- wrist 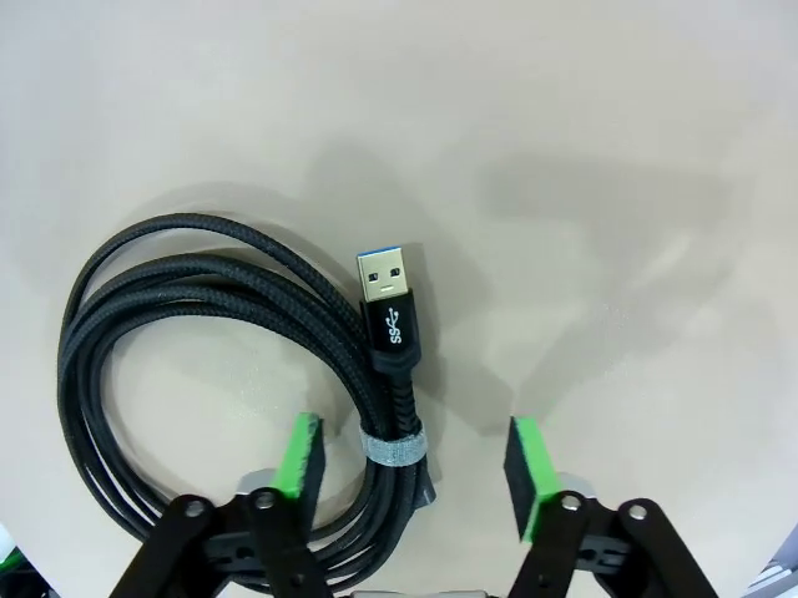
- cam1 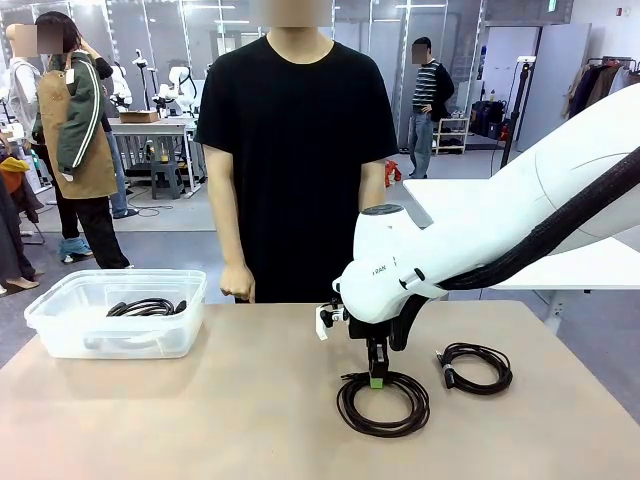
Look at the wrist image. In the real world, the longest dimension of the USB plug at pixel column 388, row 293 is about 3.5 centimetres.
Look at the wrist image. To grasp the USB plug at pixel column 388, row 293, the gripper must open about 1.4 centimetres.
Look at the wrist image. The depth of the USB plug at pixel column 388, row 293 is 11.9 centimetres.
